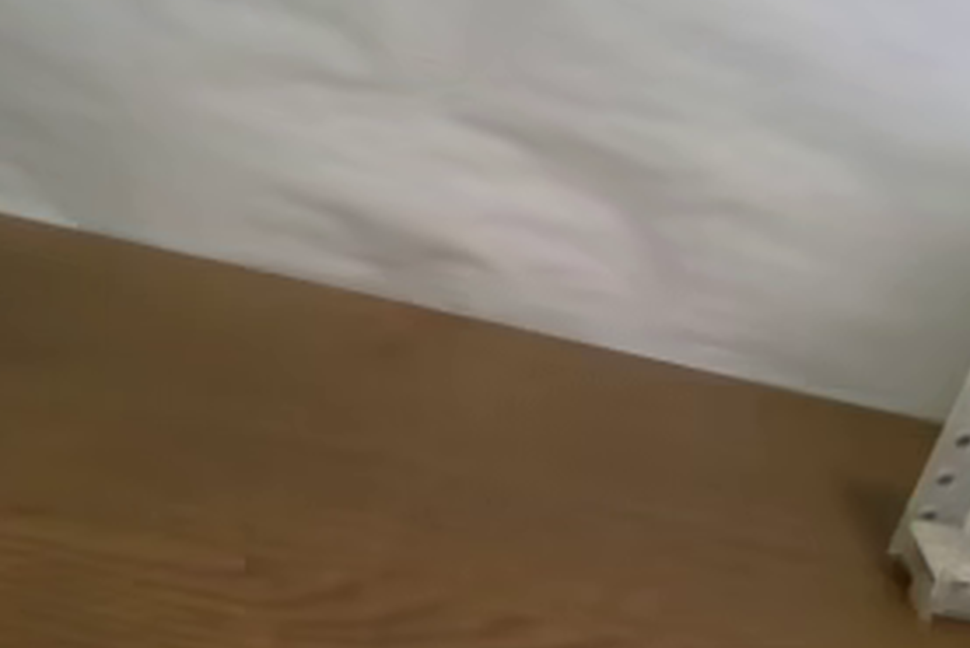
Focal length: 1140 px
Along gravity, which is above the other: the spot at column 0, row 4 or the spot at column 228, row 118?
The spot at column 0, row 4.
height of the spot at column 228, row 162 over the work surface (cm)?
Approx. 5.7 cm.
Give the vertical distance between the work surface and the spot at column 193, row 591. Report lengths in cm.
Approx. 0.0 cm.
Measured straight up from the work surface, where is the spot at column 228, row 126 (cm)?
Approx. 7.6 cm.
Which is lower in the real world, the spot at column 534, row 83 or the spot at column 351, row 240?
The spot at column 351, row 240.
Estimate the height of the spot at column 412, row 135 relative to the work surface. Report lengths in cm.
Approx. 9.2 cm.
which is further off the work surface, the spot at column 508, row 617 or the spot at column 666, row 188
The spot at column 666, row 188.
